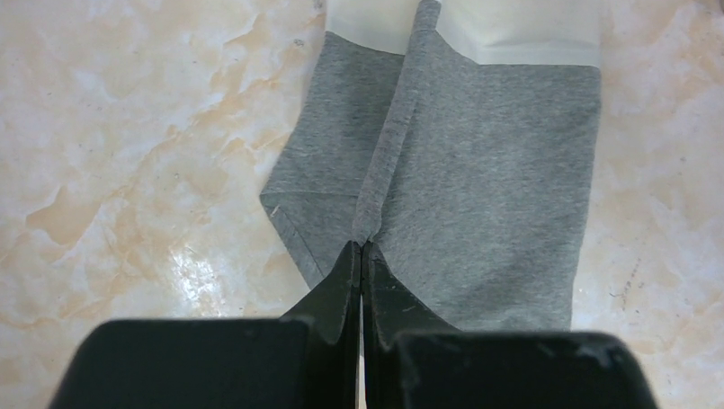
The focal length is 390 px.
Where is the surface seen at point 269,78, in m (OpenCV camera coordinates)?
(-0.052, -0.071, 0.218)

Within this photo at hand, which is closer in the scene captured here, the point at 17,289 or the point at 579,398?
the point at 579,398

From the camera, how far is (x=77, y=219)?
220mm

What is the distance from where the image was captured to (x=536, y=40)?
0.721 ft

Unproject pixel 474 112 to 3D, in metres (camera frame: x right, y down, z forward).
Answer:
(0.063, -0.052, 0.218)

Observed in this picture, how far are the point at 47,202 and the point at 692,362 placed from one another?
0.391m

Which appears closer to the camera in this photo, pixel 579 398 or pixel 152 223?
pixel 579 398

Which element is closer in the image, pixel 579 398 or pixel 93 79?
pixel 579 398

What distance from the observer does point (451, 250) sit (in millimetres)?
219

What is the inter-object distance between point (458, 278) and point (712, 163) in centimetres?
16.7

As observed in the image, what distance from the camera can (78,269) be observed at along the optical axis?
221mm

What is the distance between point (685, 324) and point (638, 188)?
0.289 feet

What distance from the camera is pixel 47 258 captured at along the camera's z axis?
22.0 cm

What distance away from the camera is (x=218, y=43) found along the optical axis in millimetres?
217

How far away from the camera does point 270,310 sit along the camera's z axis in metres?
0.225

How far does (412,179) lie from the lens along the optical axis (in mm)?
209

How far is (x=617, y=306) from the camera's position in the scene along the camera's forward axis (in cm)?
22.9

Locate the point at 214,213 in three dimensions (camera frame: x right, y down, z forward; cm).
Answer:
(-8.4, 0.5, 22.1)

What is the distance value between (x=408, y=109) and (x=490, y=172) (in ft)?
0.197

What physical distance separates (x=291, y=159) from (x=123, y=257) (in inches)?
4.41

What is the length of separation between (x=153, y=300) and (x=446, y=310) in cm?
16.8
